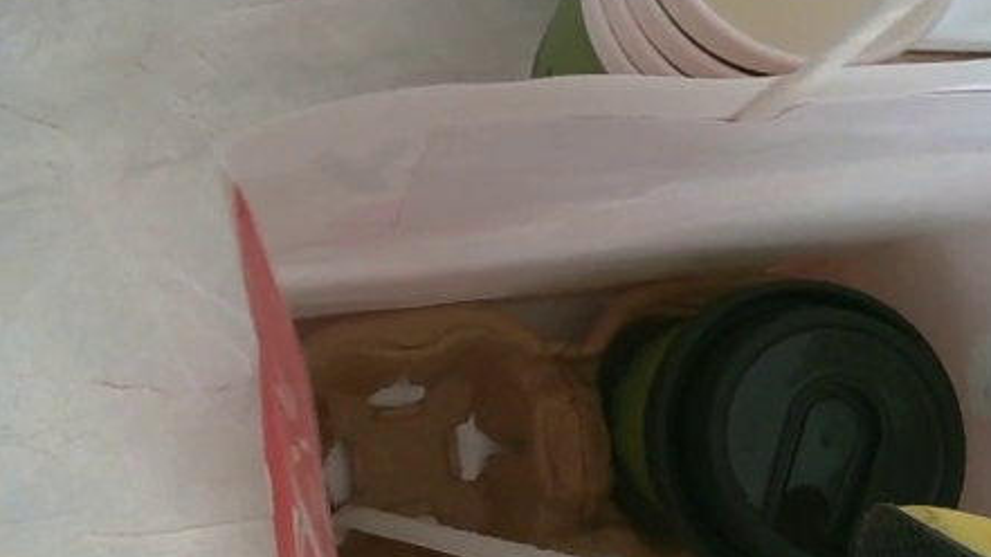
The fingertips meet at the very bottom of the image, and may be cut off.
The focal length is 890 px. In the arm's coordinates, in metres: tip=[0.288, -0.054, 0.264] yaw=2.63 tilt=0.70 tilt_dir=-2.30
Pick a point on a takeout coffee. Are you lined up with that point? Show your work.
Takeout coffee: pixel (805, 432)
Spot straight below the gripper: (300, 461)
Gap right in the image: about 0.125 m
Gap up in the image: about 0.010 m
Image right, in the arm's axes = (cos(yaw), sin(yaw)) = (cos(2.63), sin(2.63)) = (-0.872, 0.490)
Image up, in the arm's axes = (-sin(yaw), cos(yaw)) = (-0.490, -0.872)
Move = gap right * image right + gap up * image up = 0.125 * (-0.872, 0.490) + 0.010 * (-0.490, -0.872) = (-0.114, 0.053) m
Target = tip + move = (0.288, -0.054) + (-0.114, 0.053) = (0.174, -0.001) m
Distance to move = sqrt((-0.114)^2 + 0.053^2) = 0.126 m
Lined up (within 0.02 m)? 0.126 >= 0.02, so no
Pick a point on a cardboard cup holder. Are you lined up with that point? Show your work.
Cardboard cup holder: pixel (452, 432)
Spot straight below the gripper: (300, 461)
Gap right in the image: about 0.053 m
Gap up in the image: about 0.010 m
Image right, in the arm's axes = (cos(yaw), sin(yaw)) = (cos(2.63), sin(2.63)) = (-0.872, 0.490)
Image up, in the arm's axes = (-sin(yaw), cos(yaw)) = (-0.490, -0.872)
Move = gap right * image right + gap up * image up = 0.053 * (-0.872, 0.490) + 0.010 * (-0.490, -0.872) = (-0.051, 0.017) m
Target = tip + move = (0.288, -0.054) + (-0.051, 0.017) = (0.237, -0.037) m
Distance to move = sqrt((-0.051)^2 + 0.017^2) = 0.054 m
Lined up (within 0.02 m)? 0.054 >= 0.02, so no
